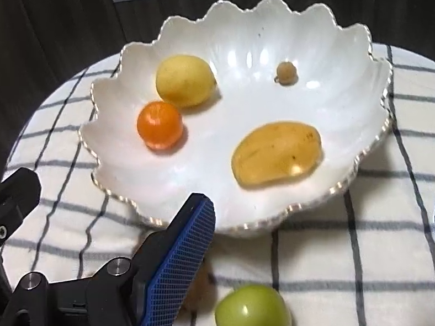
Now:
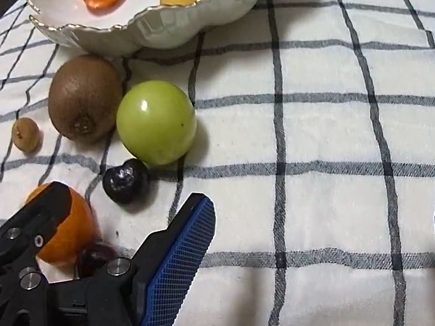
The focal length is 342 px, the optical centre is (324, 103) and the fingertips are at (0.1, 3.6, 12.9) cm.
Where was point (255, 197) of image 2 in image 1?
out of view
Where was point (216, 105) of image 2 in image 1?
[301, 289]
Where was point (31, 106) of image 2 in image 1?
[97, 254]
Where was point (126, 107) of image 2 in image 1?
[227, 310]
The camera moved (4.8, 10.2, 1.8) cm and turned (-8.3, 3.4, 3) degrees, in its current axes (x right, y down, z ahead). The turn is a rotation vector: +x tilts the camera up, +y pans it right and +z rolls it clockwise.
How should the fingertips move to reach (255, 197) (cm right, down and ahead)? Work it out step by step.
Match in image 1: out of view, so can't triangulate
Estimated depth ~ 17.9 cm
Right of the camera ~ -3.8 cm
Down from the camera ~ 5.1 cm
Offset = (right, down, depth) - fingertips = (-3.8, 5.1, 17.9) - (0.1, 3.6, 12.9) = (-3.9, 1.5, 5.0) cm
Between the fingers? no
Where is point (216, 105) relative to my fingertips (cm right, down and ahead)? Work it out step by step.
Match in image 1: (301, 289)
Lens distortion: too large to triangulate
Estimated depth ~ 22.0 cm
Right of the camera ~ -7.2 cm
Down from the camera ~ 0.1 cm
Offset = (right, down, depth) - fingertips = (-7.2, 0.1, 22.0) - (0.1, 3.6, 12.9) = (-7.3, -3.5, 9.1) cm
Between the fingers? no
